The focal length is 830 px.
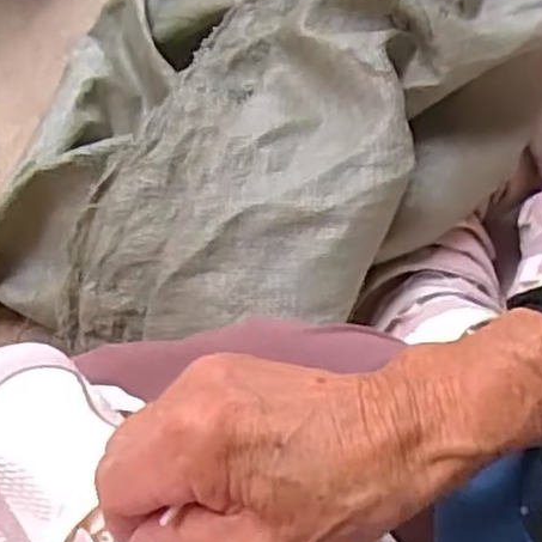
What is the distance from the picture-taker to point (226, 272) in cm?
61.5

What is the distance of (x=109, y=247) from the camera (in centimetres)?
65.7

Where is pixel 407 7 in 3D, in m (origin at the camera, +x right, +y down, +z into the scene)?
(0.109, -0.212, 0.669)

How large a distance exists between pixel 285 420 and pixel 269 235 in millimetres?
355

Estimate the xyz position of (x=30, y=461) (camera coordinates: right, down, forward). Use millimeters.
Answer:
(-95, 75, 323)

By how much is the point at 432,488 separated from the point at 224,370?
0.246ft

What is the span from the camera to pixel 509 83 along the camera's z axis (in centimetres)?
69.4

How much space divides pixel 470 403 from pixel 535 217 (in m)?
0.54

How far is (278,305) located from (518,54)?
0.28 meters

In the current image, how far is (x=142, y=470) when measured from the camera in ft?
0.86

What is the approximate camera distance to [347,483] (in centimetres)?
25.6

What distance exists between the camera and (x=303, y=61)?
2.276 feet

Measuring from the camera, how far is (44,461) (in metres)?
0.32

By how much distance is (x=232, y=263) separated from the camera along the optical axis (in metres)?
0.61

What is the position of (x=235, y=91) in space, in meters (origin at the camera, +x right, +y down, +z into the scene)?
(-0.032, -0.157, 0.719)

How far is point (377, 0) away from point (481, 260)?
0.793 ft

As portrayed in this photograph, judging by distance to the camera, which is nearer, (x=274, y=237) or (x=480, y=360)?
(x=480, y=360)

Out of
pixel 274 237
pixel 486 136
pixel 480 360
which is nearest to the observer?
pixel 480 360

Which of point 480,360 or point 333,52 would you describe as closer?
point 480,360

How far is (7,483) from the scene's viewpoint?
0.33 m

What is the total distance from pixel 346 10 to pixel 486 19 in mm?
118

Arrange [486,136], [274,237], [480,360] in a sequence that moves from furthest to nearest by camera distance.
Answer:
[486,136] > [274,237] > [480,360]
